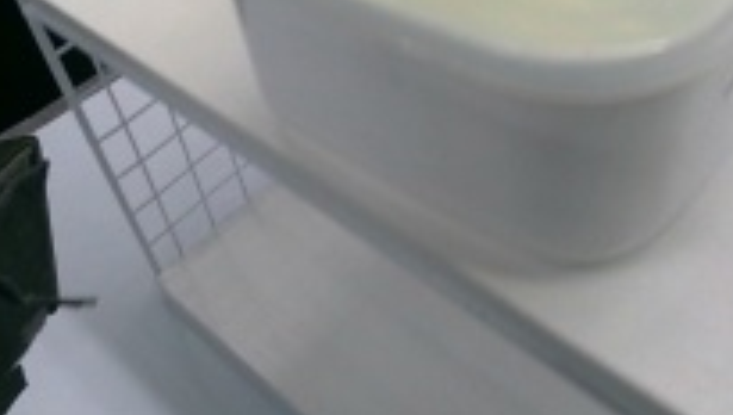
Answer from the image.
[INFO] the container @ (516,16)/the surface at (198,313) farther from lens: The surface at (198,313).
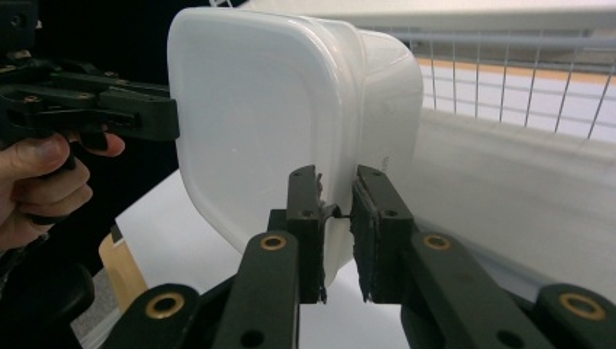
[INFO] the surface at (234,266)/the container @ (276,109) farther from lens: The surface at (234,266).
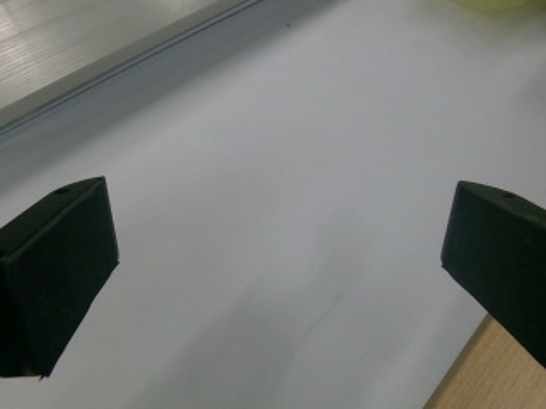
[INFO] the surface at (384,304)/the surface at (304,40) farther from lens: The surface at (304,40).
